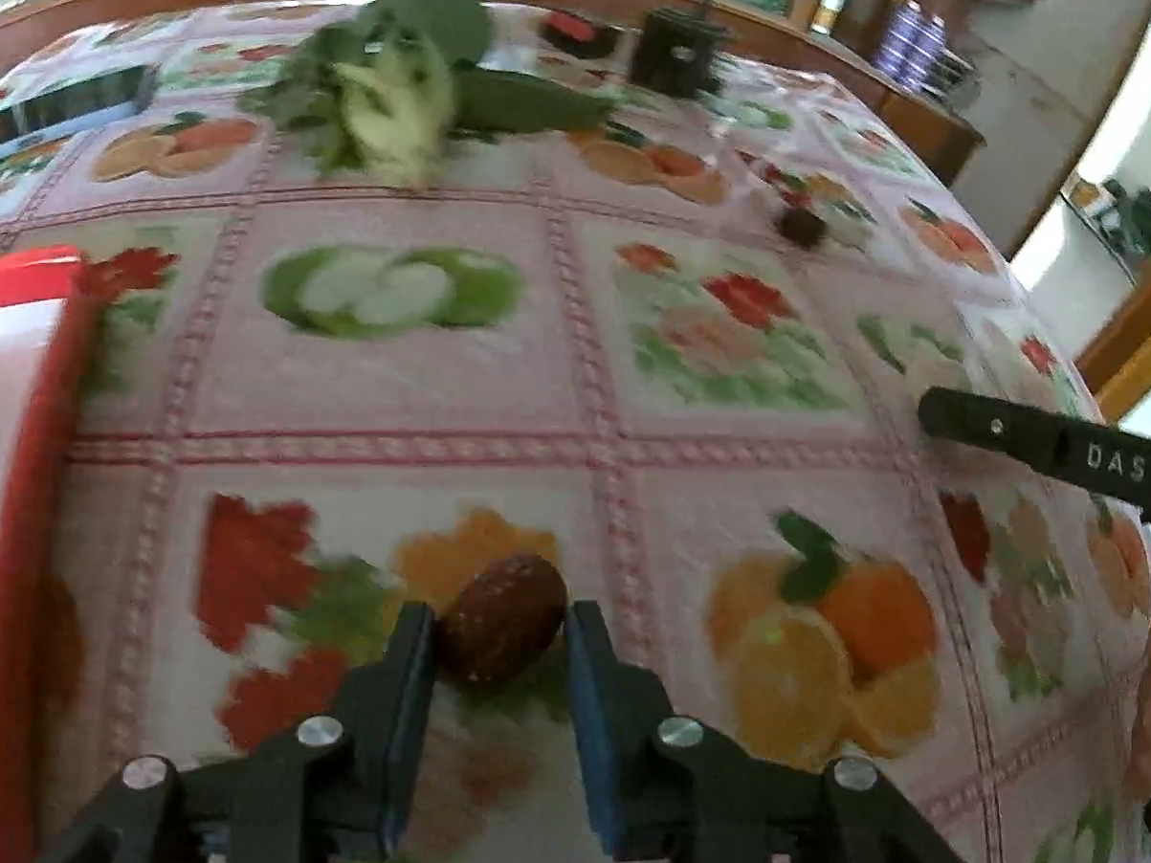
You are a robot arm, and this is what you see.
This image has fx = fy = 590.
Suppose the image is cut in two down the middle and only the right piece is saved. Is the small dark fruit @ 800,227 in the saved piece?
yes
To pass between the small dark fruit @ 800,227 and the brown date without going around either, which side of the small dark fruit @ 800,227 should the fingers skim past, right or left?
left
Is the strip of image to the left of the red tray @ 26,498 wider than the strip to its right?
no
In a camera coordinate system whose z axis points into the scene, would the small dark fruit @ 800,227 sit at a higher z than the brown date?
yes
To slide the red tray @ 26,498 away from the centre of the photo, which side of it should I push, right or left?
right
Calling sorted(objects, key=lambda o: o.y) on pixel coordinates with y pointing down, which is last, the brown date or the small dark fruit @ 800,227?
the brown date
